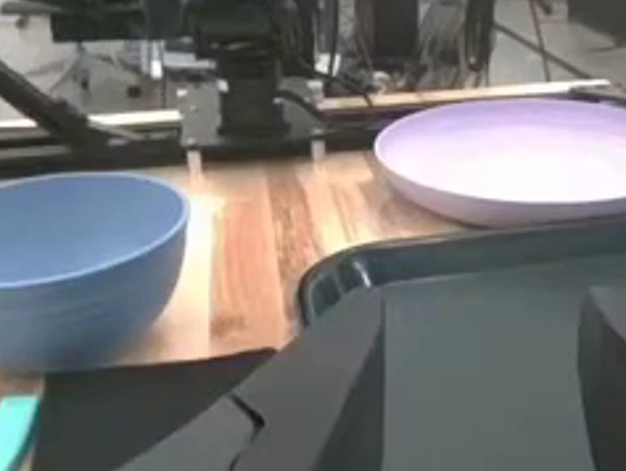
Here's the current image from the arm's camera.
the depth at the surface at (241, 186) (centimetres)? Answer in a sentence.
Relative to the camera, the surface at (241, 186) sits at a depth of 71.9 cm.
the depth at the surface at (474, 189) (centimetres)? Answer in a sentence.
Relative to the camera, the surface at (474, 189) sits at a depth of 67.6 cm.
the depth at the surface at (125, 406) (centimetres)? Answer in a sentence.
Relative to the camera, the surface at (125, 406) sits at a depth of 43.7 cm.
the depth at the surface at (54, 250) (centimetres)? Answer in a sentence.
Relative to the camera, the surface at (54, 250) sits at a depth of 54.0 cm.
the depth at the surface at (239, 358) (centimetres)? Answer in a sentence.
Relative to the camera, the surface at (239, 358) sits at a depth of 46.9 cm.
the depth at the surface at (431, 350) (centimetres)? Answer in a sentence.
Relative to the camera, the surface at (431, 350) sits at a depth of 47.1 cm.
